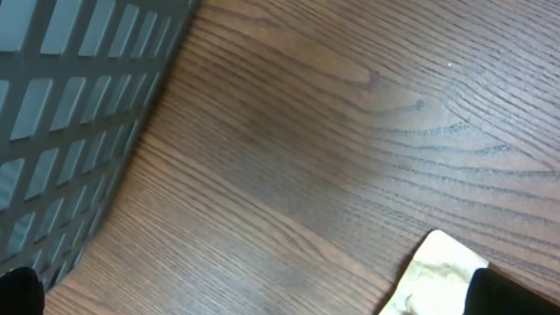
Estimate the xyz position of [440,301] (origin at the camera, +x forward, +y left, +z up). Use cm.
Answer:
(28.0, -10.7, -9.7)

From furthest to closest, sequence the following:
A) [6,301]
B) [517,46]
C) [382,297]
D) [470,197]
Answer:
[382,297] → [470,197] → [517,46] → [6,301]

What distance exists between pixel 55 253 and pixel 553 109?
33.6cm

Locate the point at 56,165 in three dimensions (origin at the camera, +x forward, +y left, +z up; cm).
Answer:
(20.0, 11.6, -0.4)

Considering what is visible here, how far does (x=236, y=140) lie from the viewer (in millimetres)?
308

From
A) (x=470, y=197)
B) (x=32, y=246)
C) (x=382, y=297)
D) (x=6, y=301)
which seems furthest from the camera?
(x=382, y=297)

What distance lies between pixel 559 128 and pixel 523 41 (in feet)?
0.20

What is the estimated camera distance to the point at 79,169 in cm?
23.0

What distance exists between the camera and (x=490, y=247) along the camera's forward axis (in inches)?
11.41

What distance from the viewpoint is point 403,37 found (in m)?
0.28

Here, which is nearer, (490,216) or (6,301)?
(6,301)

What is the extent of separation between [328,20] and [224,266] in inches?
8.08

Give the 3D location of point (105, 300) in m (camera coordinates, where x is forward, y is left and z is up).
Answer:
(0.356, 0.159, -0.130)

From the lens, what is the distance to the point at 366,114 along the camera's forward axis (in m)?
0.29

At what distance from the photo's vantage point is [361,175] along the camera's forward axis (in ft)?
0.97

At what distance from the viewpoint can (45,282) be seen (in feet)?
0.87

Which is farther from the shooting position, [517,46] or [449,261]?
[449,261]

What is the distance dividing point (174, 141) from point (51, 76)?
0.526 ft

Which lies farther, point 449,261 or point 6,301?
point 449,261

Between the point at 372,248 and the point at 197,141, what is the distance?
0.507 feet

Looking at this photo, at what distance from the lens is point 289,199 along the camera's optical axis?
30.8 centimetres

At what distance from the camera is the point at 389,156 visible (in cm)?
29.1

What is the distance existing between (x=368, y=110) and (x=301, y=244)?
0.11m
